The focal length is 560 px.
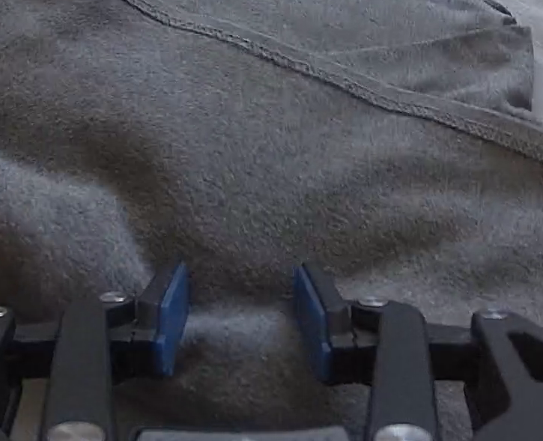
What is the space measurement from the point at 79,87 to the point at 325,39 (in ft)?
0.390

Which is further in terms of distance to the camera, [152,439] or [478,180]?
[478,180]

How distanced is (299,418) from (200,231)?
6.4 centimetres

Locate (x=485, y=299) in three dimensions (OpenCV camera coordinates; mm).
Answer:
(62, 24, 153)

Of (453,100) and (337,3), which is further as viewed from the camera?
(337,3)

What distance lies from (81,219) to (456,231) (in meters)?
0.121

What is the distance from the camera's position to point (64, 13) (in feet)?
0.736

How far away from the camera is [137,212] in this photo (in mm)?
173

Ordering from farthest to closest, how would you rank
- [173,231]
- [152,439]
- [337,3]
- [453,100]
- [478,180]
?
[337,3] → [453,100] → [478,180] → [173,231] → [152,439]

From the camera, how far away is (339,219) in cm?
18.1

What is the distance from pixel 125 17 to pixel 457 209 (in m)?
0.162

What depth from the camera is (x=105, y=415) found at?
6.5cm

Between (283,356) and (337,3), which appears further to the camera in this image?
(337,3)

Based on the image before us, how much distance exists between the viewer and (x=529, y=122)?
8.53 inches

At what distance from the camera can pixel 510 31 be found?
267 millimetres

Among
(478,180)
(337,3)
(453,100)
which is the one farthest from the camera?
(337,3)

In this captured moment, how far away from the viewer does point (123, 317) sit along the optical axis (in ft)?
0.328

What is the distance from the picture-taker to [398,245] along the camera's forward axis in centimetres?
17.8

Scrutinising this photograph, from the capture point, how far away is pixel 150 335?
97 mm

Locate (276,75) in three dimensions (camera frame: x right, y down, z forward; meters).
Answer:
(0.002, -0.058, 0.220)

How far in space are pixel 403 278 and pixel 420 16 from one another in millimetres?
179

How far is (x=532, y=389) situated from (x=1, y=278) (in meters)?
0.125

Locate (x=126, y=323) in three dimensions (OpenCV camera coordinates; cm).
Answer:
(-2.7, 2.0, 10.1)
